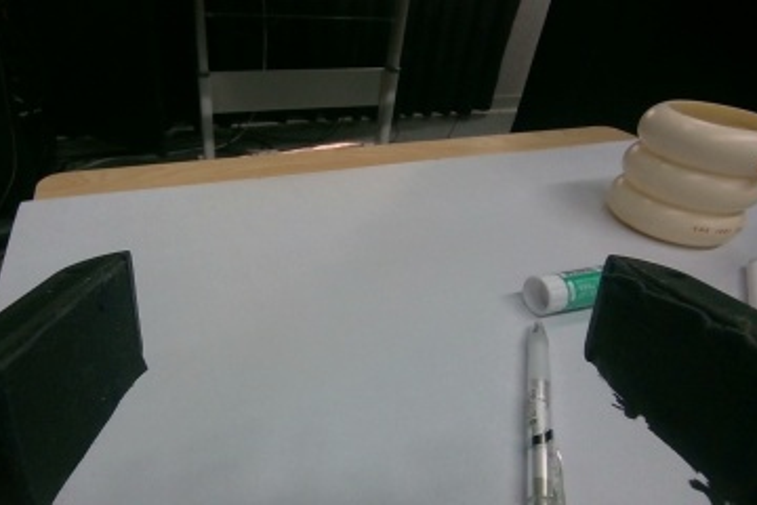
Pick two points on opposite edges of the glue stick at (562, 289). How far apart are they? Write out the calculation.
Physical size ≈ 2.4 cm
Opposite edges: (560, 272), (565, 309)
Size in the image = √((565 − 560)² + (309 − 272)²) = 37 px
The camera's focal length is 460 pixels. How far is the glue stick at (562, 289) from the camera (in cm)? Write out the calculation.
Depth = focal length × physical size / size in the image = 460 × 2.4 / 37 = 29.8 cm
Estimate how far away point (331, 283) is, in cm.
31.0
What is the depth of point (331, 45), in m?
2.052
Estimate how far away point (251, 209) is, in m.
0.385
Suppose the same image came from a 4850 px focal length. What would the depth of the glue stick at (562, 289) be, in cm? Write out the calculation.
Depth = focal length × physical size / size in the image = 4850 × 2.4 / 37 = 314.6 cm
